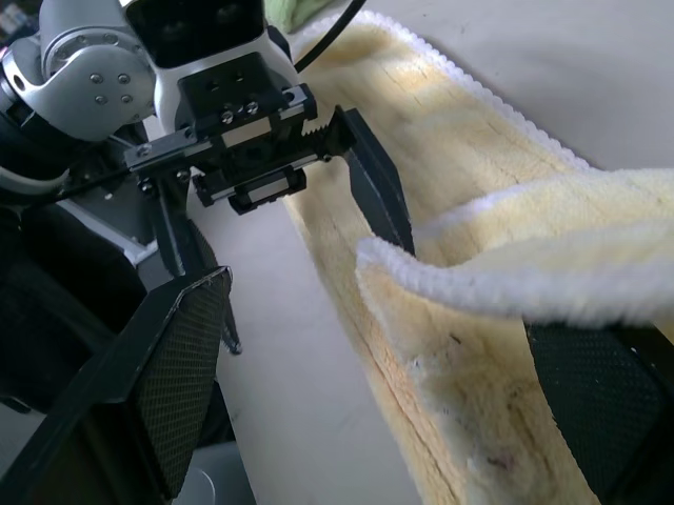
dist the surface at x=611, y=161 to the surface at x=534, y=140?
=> 0.031 m
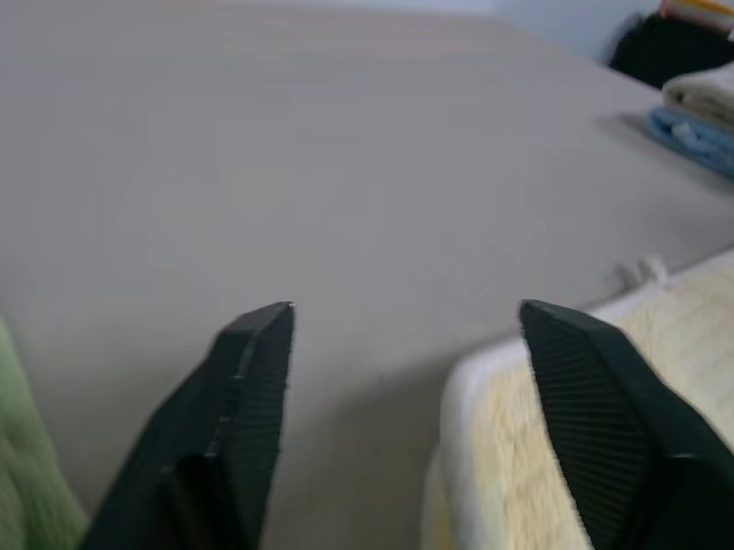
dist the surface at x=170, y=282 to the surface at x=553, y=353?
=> 0.155 m
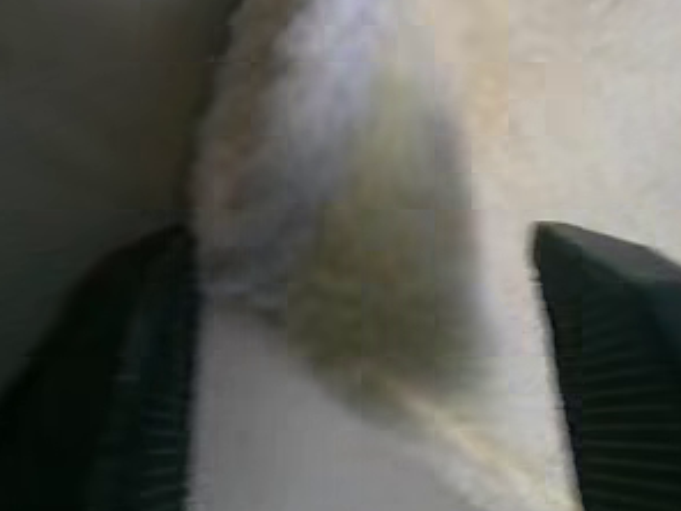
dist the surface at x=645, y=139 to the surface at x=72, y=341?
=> 0.114 m
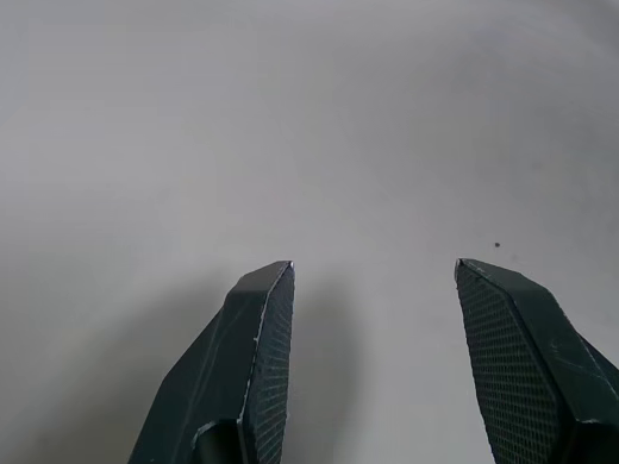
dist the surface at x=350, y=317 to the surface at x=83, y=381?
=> 0.063 m
